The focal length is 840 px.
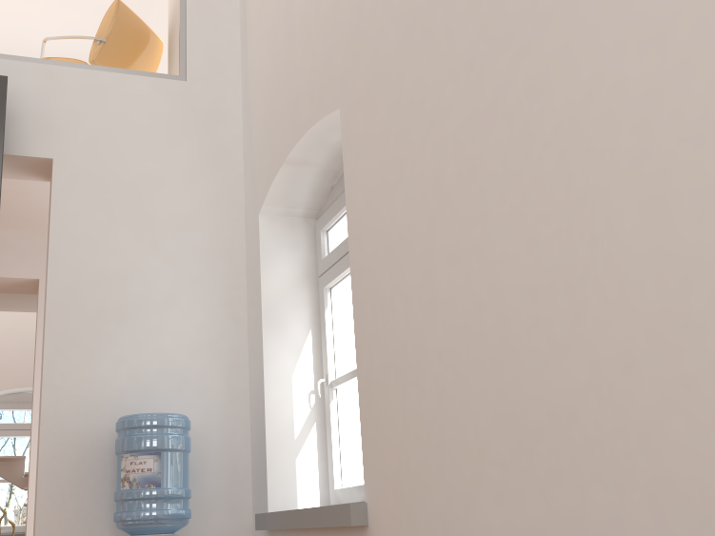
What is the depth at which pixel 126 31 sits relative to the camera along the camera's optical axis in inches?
202

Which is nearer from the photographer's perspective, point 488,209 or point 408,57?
point 488,209

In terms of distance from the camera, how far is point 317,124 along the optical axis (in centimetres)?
390

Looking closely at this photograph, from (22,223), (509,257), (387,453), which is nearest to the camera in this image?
(509,257)

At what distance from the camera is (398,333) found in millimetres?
2941

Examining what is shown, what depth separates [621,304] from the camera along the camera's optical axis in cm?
188

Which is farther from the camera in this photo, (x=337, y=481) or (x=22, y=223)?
(x=22, y=223)

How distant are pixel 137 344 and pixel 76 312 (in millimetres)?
370

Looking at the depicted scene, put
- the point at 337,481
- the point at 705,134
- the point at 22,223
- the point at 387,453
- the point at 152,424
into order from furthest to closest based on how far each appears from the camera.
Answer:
1. the point at 22,223
2. the point at 337,481
3. the point at 152,424
4. the point at 387,453
5. the point at 705,134

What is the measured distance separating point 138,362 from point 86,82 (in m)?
1.71

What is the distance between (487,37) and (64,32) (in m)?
3.39

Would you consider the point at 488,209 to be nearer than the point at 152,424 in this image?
Yes

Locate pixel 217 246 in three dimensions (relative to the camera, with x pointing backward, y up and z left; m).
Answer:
(-4.93, 0.13, 0.82)

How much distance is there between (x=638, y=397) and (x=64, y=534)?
3.31 metres

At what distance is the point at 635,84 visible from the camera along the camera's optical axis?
73.7 inches

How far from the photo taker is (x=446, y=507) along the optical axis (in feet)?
8.42

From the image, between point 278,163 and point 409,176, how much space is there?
165 centimetres

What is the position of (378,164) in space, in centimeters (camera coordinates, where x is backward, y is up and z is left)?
(-318, 39, -8)

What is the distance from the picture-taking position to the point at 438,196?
2712 millimetres

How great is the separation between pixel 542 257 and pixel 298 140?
2184 millimetres

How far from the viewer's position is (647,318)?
71.0 inches

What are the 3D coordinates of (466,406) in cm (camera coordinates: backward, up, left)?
(-248, -40, -32)

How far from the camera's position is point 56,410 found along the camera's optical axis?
4.33 meters
